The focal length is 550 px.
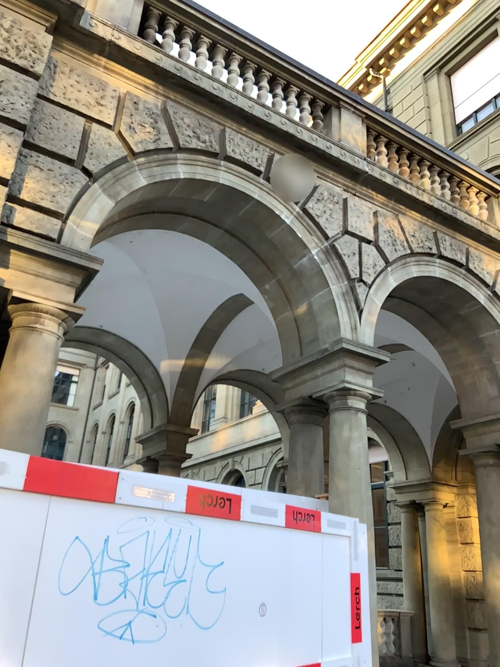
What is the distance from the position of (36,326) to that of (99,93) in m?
2.20

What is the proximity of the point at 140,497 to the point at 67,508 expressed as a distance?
434 millimetres

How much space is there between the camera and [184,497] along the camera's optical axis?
308 cm

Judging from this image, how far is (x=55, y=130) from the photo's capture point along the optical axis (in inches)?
172

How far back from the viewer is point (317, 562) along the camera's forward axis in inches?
160

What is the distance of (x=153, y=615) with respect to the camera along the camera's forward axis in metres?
2.77

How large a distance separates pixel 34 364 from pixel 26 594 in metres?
1.90

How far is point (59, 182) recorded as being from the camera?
429 centimetres

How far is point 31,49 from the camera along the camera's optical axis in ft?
14.2

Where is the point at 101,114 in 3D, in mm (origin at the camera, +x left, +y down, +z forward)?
(1265, -1817, 4754)

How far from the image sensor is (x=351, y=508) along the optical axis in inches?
195

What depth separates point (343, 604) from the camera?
429cm

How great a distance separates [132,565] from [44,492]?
0.63m

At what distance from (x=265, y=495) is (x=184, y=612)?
1.03 metres

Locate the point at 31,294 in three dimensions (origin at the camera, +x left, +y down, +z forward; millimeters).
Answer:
(1548, -228, 3941)

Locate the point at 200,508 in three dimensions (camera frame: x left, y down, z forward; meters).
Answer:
(0.28, 1.05, 3.21)

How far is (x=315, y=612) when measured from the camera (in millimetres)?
3920
